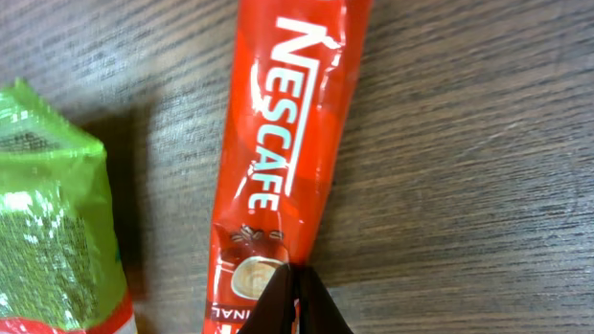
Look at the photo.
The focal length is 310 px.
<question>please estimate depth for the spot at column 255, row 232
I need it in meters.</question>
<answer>Approx. 0.085 meters.</answer>
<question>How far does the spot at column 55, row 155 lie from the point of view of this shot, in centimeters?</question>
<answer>Approx. 8.4 centimeters.</answer>
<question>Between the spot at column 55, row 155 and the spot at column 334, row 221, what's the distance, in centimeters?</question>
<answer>Approx. 8.0 centimeters.</answer>
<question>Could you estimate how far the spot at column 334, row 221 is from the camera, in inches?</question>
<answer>Approx. 3.6 inches.</answer>
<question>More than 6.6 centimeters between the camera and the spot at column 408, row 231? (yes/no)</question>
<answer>Yes.</answer>
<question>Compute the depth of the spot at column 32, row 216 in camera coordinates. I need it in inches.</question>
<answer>Approx. 3.4 inches.</answer>
